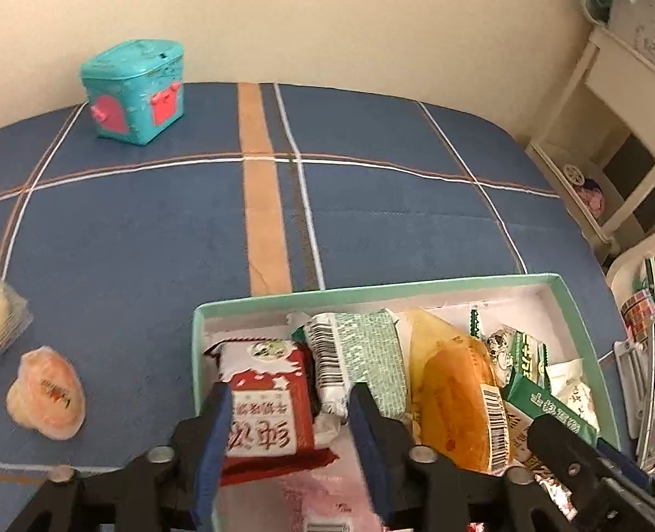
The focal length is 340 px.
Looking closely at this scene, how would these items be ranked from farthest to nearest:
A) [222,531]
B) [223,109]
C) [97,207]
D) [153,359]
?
[223,109] > [97,207] > [153,359] > [222,531]

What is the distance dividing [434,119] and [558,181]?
243mm

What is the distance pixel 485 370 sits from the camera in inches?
5.81

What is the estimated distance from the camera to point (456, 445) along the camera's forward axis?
13.2 cm

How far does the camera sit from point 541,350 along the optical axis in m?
0.20

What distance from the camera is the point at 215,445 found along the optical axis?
75 mm

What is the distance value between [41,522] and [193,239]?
0.19m

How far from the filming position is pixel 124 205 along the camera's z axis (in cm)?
21.3

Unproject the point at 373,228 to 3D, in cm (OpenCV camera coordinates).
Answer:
(3.4, -2.8, 25.1)

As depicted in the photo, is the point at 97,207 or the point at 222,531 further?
the point at 97,207

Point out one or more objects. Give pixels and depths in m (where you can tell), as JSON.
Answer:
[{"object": "jelly cup", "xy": [46, 401], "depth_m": 0.109}, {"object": "red-and-white packet", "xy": [268, 412], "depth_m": 0.128}, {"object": "mint-rimmed white box", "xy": [345, 288]}, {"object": "teal tin", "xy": [136, 94], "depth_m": 0.216}]

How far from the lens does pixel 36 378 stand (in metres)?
0.11

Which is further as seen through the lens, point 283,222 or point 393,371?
point 283,222

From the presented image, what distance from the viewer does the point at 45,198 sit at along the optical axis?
20.0 cm

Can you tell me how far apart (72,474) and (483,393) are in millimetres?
157

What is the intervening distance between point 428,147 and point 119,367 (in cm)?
35.2

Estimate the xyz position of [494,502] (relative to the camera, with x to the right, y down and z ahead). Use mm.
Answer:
(44, 56, 61)

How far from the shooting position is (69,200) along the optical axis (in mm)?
204
